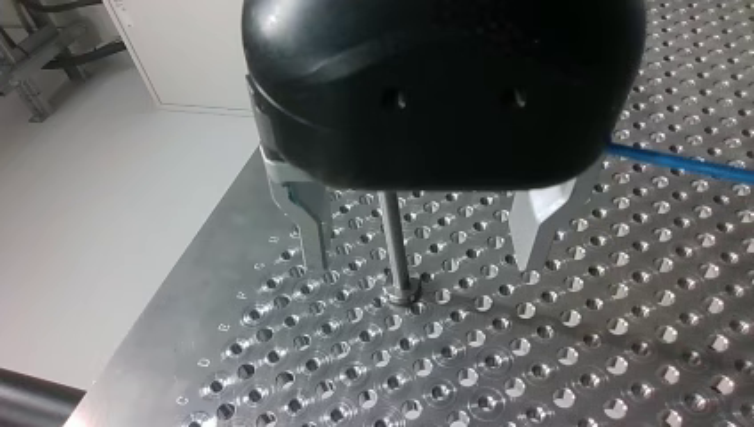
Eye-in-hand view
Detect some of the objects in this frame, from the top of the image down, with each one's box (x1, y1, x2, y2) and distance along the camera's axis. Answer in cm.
- white cabinet: [107, 0, 251, 116]; 152.6 cm
- metal rod: [379, 192, 418, 304]; 26.7 cm

